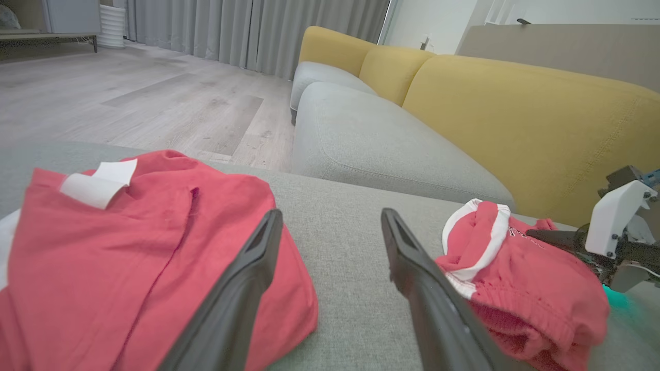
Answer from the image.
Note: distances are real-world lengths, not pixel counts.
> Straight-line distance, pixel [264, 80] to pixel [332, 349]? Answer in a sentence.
As the crow flies, pixel [264, 80] to pixel [332, 349] is 304.4 cm.
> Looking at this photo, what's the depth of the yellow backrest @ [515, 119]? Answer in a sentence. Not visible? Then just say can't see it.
From the viewpoint of this photo, the yellow backrest @ [515, 119] is 75.6 cm away.
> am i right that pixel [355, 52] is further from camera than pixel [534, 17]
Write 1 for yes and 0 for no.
1
